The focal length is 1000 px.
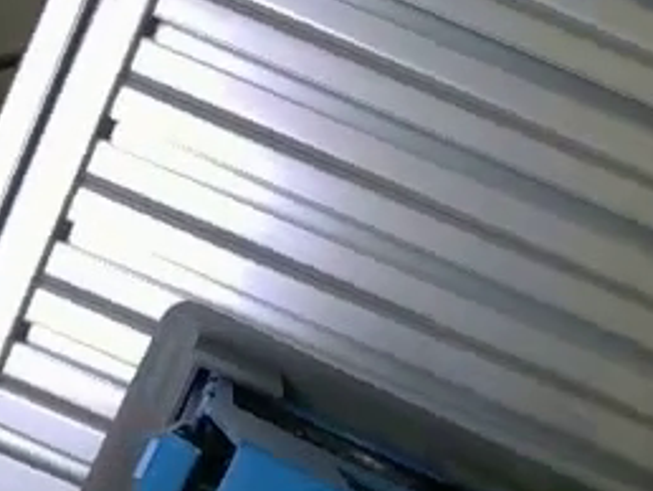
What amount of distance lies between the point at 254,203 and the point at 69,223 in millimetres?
69

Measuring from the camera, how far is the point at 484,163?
369 millimetres

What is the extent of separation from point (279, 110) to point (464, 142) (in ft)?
0.222

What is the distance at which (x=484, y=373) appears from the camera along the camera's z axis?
368 millimetres

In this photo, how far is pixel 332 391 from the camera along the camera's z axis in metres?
0.356

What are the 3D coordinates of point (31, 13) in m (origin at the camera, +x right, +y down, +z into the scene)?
(-0.354, -0.278, 1.178)

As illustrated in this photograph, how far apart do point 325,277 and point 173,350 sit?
6.1cm

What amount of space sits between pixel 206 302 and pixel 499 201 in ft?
0.369

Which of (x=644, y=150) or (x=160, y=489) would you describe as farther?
(x=644, y=150)

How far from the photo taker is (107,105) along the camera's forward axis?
14.24 inches

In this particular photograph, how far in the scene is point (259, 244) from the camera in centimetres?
36.3

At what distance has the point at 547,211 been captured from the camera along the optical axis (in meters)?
0.370

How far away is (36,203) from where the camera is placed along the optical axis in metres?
0.358

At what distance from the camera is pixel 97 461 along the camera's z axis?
35.2 centimetres

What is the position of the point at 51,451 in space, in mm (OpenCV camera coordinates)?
(-102, 76, 358)

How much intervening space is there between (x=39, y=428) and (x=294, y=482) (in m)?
0.185

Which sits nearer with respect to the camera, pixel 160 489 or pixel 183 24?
pixel 160 489

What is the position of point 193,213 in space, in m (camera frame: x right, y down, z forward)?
(-0.049, -0.011, 0.362)

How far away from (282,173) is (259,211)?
0.016m

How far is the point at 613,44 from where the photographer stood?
0.373 metres

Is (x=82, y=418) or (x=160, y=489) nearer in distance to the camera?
(x=160, y=489)
